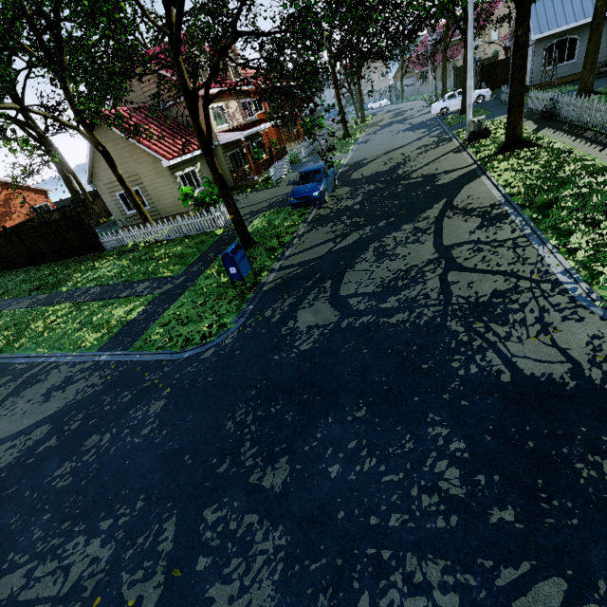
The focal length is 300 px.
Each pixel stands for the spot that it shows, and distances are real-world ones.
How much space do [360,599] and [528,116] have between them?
22.8 m

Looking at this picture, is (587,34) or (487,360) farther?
(587,34)

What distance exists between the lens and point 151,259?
13898 millimetres

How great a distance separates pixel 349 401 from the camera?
187 inches

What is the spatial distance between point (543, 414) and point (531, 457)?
0.64 meters

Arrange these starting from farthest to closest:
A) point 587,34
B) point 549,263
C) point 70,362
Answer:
point 587,34 → point 70,362 → point 549,263

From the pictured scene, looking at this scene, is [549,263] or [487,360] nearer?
[487,360]

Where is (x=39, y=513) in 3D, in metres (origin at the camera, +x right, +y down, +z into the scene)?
(-4.02, 3.20, 4.62)

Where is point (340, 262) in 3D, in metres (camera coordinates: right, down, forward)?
(1.06, -1.20, 8.80)

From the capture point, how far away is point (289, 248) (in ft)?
35.6

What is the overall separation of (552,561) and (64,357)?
1089 cm

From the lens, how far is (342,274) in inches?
321

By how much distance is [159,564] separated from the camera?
359 centimetres

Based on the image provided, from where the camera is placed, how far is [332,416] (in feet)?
15.1

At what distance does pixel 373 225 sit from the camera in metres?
10.4

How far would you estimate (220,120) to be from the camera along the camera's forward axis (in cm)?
2428

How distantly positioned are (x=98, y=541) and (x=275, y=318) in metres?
4.77

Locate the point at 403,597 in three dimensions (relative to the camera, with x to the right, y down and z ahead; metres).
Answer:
(0.93, 2.72, 2.81)

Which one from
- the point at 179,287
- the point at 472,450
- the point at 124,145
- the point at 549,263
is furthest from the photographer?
the point at 124,145

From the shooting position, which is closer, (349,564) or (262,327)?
(349,564)

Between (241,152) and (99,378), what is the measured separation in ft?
70.1

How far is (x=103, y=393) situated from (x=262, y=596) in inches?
216

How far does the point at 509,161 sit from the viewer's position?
11.7m
